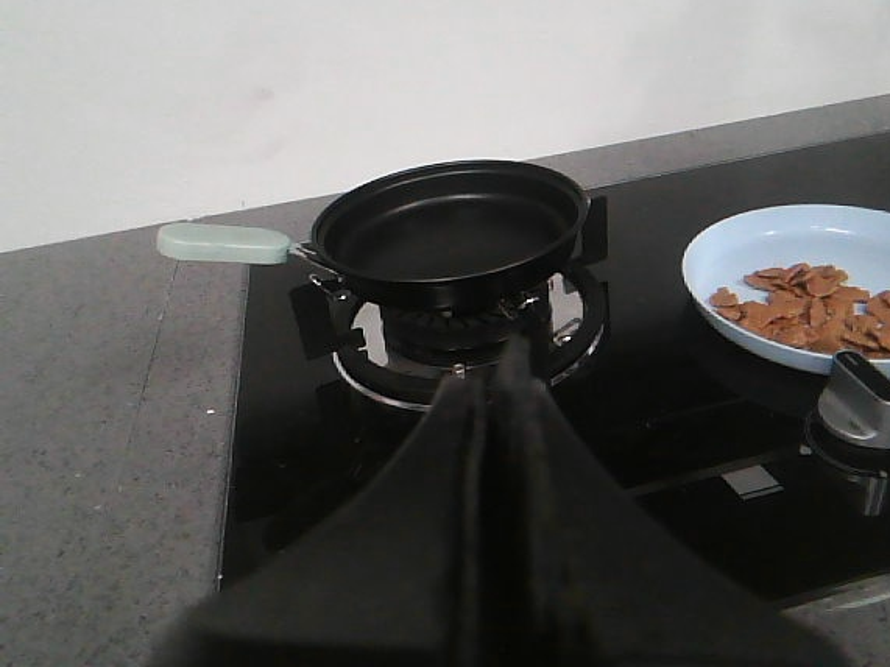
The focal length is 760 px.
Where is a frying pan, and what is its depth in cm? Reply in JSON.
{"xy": [462, 234], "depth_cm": 49.8}
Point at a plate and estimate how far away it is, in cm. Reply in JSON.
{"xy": [884, 250], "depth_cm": 52.2}
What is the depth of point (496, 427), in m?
0.107
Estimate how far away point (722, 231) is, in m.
0.537
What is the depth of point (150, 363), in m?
0.507
